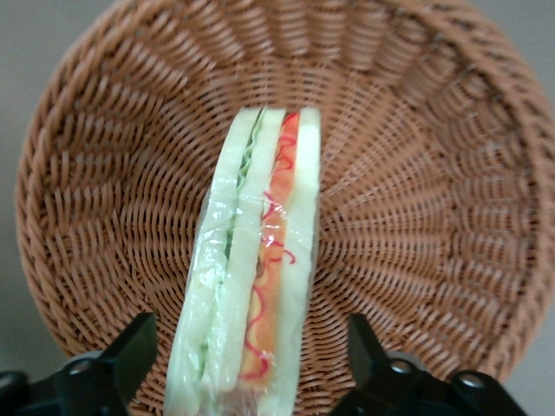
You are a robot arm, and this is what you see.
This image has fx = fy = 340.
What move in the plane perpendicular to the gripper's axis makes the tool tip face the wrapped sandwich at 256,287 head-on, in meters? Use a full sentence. Lining the jaws up with the wrapped sandwich at 256,287 requires a translation of 0.003 m right and 0.027 m up.
